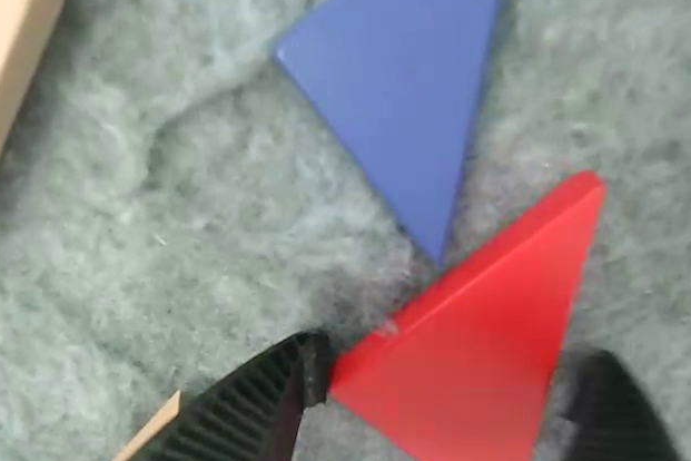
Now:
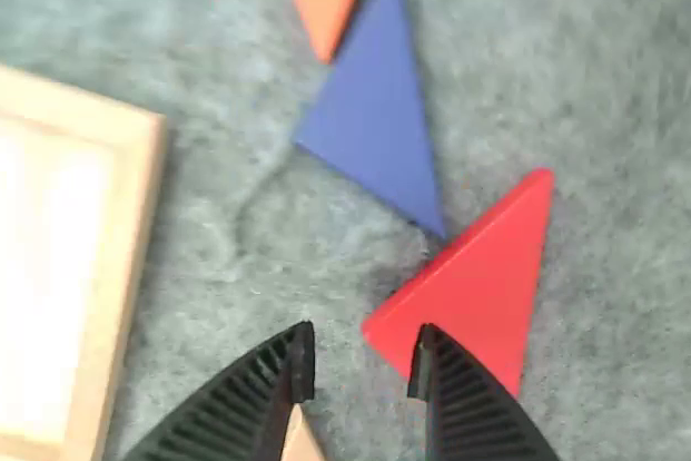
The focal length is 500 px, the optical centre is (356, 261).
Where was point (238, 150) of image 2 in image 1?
[185, 33]
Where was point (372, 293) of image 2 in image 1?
[318, 294]
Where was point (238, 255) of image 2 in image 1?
[147, 187]
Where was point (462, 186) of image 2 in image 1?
[488, 201]
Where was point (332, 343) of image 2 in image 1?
[247, 334]
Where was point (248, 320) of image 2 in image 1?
[142, 272]
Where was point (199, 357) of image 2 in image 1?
[63, 297]
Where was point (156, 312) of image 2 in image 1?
[12, 222]
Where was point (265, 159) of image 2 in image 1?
[223, 63]
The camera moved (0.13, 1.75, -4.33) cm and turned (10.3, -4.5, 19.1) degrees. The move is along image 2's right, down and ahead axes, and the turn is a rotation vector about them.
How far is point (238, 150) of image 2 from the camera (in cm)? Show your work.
Match in image 1: (185, 33)
Lens distortion: small
Without the rotation = (185, 33) rotated by (-10.3, 4.5, -19.1) degrees = (189, 193)
Parallax in x = 189 - 238 = -49 px
Pixels from centre = 189 - 356 = -167 px
Depth = (focal length * move right - pixels from centre * move ahead) / parallax = (500 * 0.13 - (-167) * (-4.33)) / (-49) = (65 - 723.11) / (-49) = -658.11 / (-49) = 13.4 cm
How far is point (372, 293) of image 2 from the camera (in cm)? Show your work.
Match in image 1: (318, 294)
Lens distortion: small
Without the rotation = (318, 294) rotated by (-10.3, 4.5, -19.1) degrees = (385, 389)
Parallax in y = 389 - 293 = 96 px
Pixels from centre = 389 - 261 = 128 px
Depth = (focal length * move down - pixels from centre * move ahead) / parallax = (500 * 1.75 - 128 * (-4.33)) / 96 = (875 - (-554.24)) / 96 = 1429.24 / 96 = 14.9 cm
